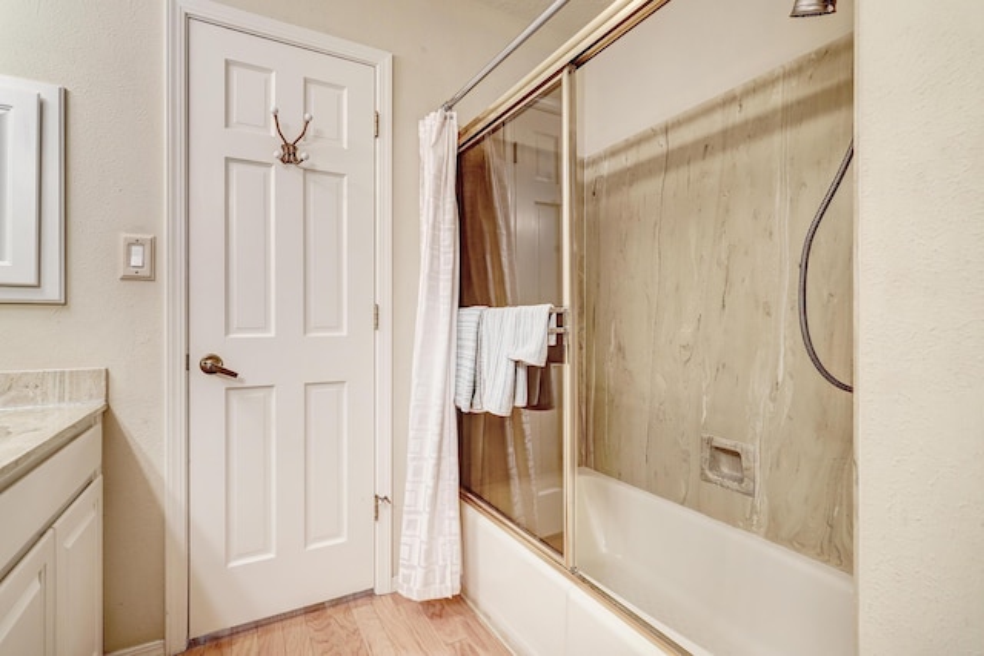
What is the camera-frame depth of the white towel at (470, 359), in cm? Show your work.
Edge pixels: (473, 306), (459, 410)
Physical size across the view ≈ 37.7 cm
Size in pixels = √((473 - 459)² + (410 - 306)²) = 105 px
Focal length ≈ 470 px
Depth = focal length · physical size / size in pixels = 470 · 37.7 / 105 = 168.8 cm
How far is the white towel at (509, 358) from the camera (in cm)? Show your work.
Edge pixels: (516, 306), (507, 416)
Physical size across the view ≈ 35.7 cm
Size in pixels = √((516 - 507)² + (416 - 306)²) = 110 px
Depth = focal length · physical size / size in pixels = 470 · 35.7 / 110 = 152.5 cm
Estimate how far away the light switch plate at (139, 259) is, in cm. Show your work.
Edge pixels: (137, 234), (137, 280)
Physical size across the view ≈ 14.3 cm
Size in pixels = 280 - 234 = 46 px
Depth = focal length · physical size / size in pixels = 470 · 14.3 / 46 = 146.1 cm
